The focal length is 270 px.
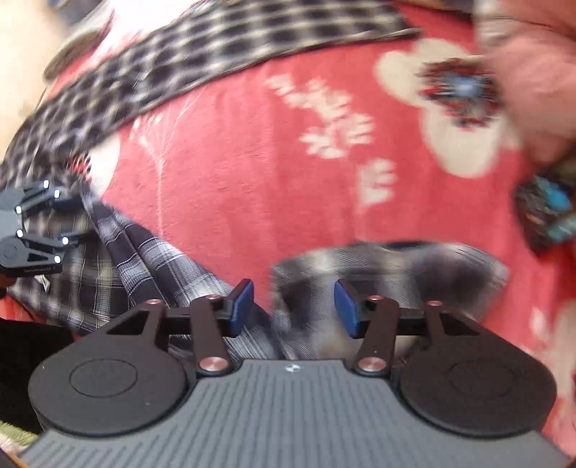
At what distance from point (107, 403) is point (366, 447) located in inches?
2.14

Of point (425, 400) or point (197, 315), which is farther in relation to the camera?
point (197, 315)

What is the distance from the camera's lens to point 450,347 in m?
0.06

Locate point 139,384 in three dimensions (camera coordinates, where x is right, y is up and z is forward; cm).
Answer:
(-3.6, -3.1, 4.9)

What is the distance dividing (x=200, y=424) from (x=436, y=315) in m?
0.08

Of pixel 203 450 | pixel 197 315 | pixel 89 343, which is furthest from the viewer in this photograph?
pixel 197 315

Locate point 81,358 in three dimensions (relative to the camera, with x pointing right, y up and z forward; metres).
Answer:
(-0.058, -0.030, 0.051)

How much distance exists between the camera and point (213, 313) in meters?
0.09

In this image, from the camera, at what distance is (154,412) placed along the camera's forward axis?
0.137 ft

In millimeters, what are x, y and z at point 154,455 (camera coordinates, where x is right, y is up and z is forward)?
(-25, -37, 32)

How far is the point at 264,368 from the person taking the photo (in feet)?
0.20

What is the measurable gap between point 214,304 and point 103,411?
63 millimetres

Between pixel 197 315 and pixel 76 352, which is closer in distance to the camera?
pixel 76 352

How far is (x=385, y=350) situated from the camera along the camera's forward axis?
0.07 meters

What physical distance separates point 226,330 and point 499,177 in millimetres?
289

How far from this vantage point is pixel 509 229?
20.9 centimetres

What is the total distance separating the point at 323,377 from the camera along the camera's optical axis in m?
0.06

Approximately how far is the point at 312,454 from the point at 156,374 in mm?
40

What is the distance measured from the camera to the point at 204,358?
63 millimetres

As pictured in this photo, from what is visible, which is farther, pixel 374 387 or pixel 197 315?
pixel 197 315

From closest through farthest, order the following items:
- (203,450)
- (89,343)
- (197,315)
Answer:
(203,450)
(89,343)
(197,315)

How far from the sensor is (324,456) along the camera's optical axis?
0.04 m

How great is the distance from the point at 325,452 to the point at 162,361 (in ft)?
0.15
